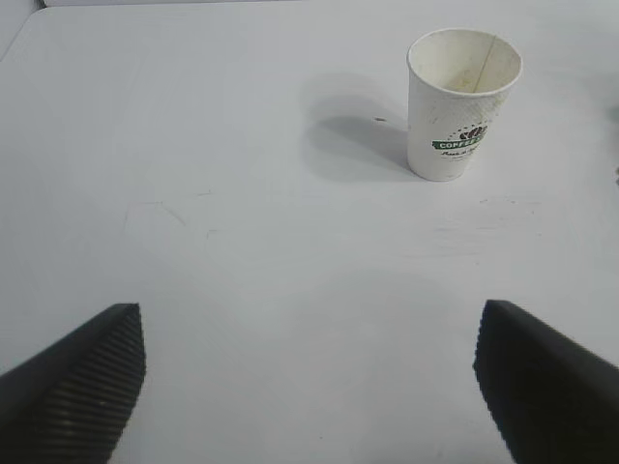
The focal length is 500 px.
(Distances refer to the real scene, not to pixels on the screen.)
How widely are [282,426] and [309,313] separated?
8.5 centimetres

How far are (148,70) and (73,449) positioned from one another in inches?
21.51

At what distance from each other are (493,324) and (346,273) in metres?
0.295

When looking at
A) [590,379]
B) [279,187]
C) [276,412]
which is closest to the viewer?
[590,379]

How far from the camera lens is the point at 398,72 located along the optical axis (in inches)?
22.12

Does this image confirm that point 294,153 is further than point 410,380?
Yes

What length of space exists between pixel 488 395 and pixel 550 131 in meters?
0.448

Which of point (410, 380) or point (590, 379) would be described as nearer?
point (590, 379)

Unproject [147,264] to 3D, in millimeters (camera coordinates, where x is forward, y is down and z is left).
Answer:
(421, 38, 141)

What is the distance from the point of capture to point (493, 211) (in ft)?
1.460

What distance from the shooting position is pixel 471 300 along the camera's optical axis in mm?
393

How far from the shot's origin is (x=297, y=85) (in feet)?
1.813

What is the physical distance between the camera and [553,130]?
503 mm

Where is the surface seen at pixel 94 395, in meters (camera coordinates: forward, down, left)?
(0.100, 0.035, 0.044)

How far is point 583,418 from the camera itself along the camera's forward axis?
8.3 centimetres

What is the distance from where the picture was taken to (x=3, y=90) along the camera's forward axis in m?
0.558

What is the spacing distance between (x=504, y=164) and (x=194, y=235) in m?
0.296

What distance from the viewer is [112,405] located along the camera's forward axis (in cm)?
10.7

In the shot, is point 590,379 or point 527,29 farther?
point 527,29

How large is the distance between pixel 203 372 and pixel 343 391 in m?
0.103

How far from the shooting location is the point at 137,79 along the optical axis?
564 millimetres

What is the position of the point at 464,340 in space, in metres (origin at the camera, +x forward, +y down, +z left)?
(0.373, 0.091, -0.111)

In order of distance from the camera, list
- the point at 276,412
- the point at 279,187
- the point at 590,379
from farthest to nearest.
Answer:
the point at 279,187 > the point at 276,412 > the point at 590,379
